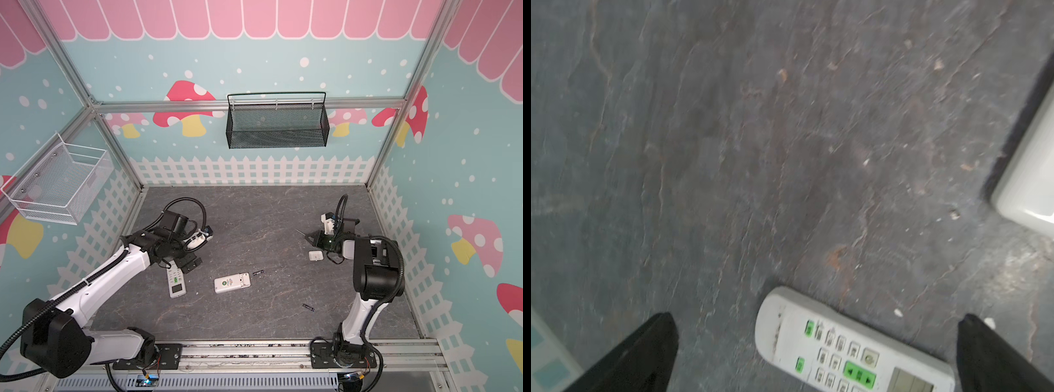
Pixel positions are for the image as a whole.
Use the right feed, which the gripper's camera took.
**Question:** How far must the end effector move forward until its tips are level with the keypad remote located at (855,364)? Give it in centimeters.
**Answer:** About 6.5 centimeters along the axis.

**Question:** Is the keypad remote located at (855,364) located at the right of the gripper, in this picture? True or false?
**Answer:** true

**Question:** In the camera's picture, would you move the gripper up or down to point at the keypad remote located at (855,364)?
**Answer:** In the picture, down.

